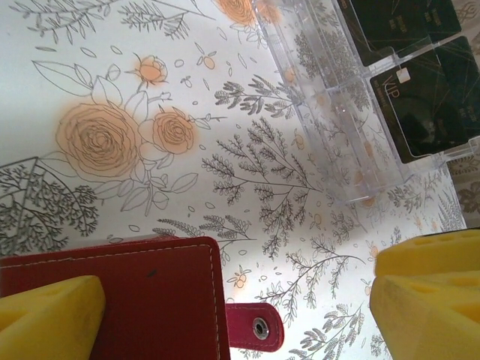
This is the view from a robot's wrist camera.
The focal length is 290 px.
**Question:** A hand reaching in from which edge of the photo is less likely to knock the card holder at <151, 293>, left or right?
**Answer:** Right.

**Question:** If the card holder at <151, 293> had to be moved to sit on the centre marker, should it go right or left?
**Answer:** Right.

